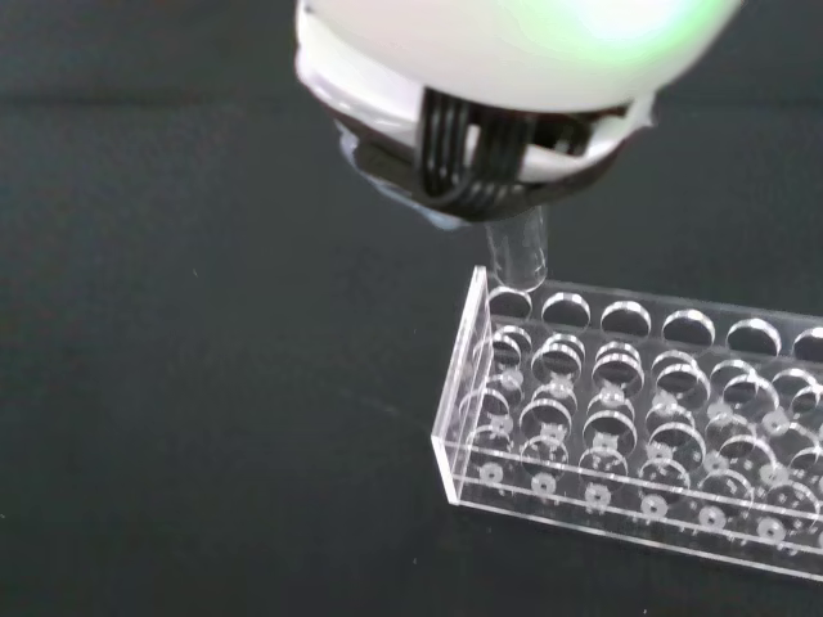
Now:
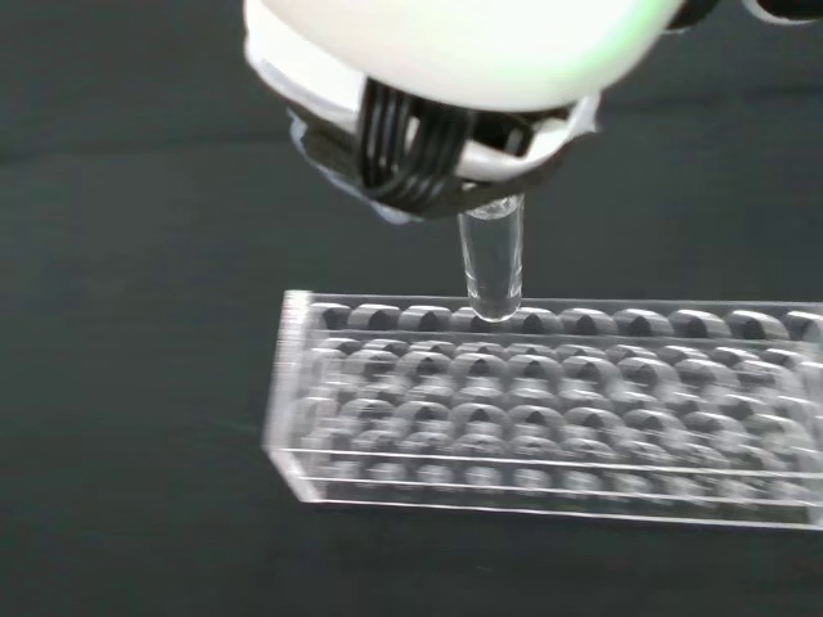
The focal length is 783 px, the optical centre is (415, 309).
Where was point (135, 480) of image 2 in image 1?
[276, 450]
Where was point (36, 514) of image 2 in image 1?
[172, 472]
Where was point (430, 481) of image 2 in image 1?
[598, 501]
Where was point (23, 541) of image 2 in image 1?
[156, 498]
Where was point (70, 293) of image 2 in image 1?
[226, 246]
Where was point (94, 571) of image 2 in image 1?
[225, 541]
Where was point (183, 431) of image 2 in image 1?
[329, 405]
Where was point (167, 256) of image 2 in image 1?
[327, 218]
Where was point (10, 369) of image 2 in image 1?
[160, 317]
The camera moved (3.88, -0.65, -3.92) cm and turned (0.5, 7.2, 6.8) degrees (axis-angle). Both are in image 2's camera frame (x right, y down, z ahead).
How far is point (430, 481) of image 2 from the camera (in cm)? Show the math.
Match in image 1: (598, 501)
Lens distortion: small
With the camera's turn undone = (598, 501) rotated by (-0.5, -7.2, -6.8) degrees = (518, 487)
Disparity in x = 518 - 430 = 88 px
Pixels from centre = 518 - 415 = 103 px
Depth = (focal length * move right - pixels from centre * move ahead) / disparity = (783 * 3.88 - 103 * (-3.92)) / 88 = (3038.04 - (-403.76)) / 88 = 3441.8 / 88 = 39.1 cm
